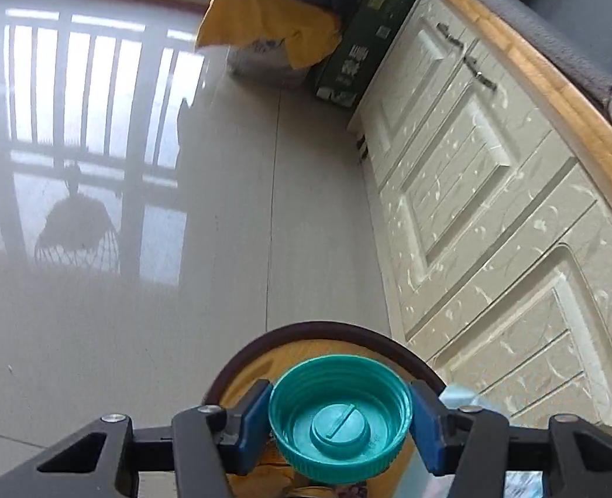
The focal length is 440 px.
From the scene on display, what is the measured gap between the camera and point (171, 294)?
25.55 inches

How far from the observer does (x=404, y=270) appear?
2.303 ft

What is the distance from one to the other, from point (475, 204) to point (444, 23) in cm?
42.9

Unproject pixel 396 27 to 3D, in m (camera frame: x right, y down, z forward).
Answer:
(0.227, -0.591, 1.032)

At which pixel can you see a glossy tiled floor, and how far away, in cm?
(49, 242), 62.7 cm

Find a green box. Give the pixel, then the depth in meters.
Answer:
[365,48], 1.089 meters

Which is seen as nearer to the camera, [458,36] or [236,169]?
[458,36]

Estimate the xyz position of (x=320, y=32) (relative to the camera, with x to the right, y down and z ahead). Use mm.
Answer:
(28, -547, 1008)

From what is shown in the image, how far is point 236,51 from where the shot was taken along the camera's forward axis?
3.566 feet

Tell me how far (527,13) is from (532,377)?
481mm

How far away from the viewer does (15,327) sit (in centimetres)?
51.6

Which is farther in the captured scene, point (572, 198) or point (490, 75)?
point (490, 75)

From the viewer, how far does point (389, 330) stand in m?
0.748

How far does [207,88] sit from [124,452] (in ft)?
3.695

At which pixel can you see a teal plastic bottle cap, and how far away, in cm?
(340, 424), 13.4 cm

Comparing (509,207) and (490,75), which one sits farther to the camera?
(490,75)

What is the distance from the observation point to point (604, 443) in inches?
2.80

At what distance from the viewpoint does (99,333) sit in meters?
0.564

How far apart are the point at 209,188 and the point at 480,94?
519mm

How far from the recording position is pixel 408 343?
64.2 centimetres
